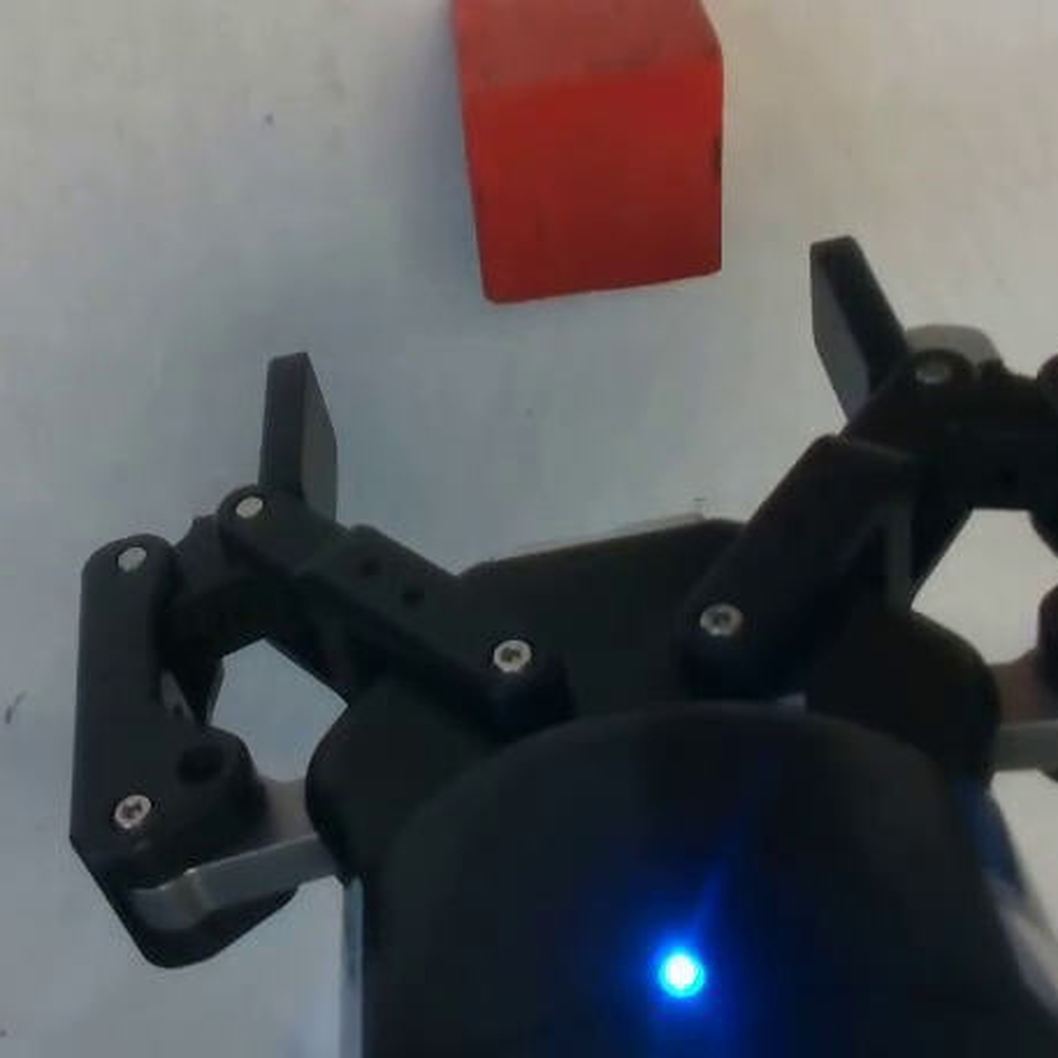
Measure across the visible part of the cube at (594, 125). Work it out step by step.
Real size ≈ 4.8 cm
Edges: (465, 142), (720, 109)
Size in the image = sqrt((720 - 465)^2 + (142 - 109)^2) = 257 px
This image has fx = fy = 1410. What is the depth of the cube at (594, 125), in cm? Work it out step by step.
Depth = focal length * real size / size in the image = 1410 * 4.8 / 257 = 26.3 cm
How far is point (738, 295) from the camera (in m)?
0.354
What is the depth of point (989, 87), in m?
0.319
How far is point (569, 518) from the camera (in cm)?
40.4
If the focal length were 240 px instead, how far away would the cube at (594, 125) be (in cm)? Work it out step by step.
Depth = focal length * real size / size in the image = 240 * 4.8 / 257 = 4.5 cm
